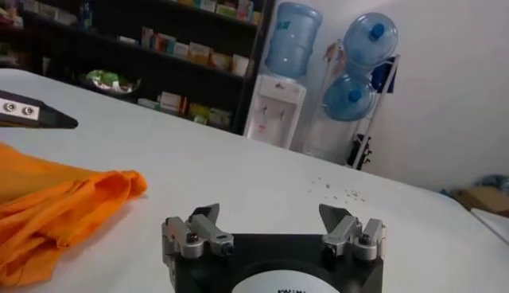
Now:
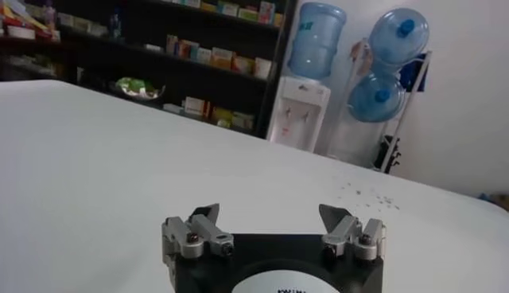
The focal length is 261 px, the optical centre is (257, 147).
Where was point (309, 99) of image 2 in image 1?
[286, 97]
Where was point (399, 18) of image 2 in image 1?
[371, 22]
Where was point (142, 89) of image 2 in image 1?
[115, 83]
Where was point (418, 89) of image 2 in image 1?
[388, 90]
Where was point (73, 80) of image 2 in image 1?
[38, 71]
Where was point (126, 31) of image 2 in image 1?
[98, 21]
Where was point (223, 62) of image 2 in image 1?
[200, 58]
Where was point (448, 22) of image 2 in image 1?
[415, 28]
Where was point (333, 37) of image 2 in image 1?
[309, 37]
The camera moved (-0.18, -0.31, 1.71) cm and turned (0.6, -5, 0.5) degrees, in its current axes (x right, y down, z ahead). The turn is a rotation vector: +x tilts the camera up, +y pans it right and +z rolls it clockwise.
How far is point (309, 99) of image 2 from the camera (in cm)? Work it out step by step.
Same point in image 1: (286, 97)
Lens distortion: small
With the camera's turn undone = (286, 97) rotated by (-0.6, 5, -0.5) degrees = (309, 99)
Shift in x = 309 - 309 = 0 px, too small to triangulate
Depth by eye ≈ 149.2 cm
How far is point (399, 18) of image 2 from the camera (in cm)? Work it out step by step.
Same point in image 1: (371, 22)
Lens distortion: small
With the camera's turn undone = (371, 22) rotated by (-0.6, 5, -0.5) degrees = (397, 19)
Shift in x = 397 - 399 = -2 px, too small to triangulate
Depth by eye ≈ 125.4 cm
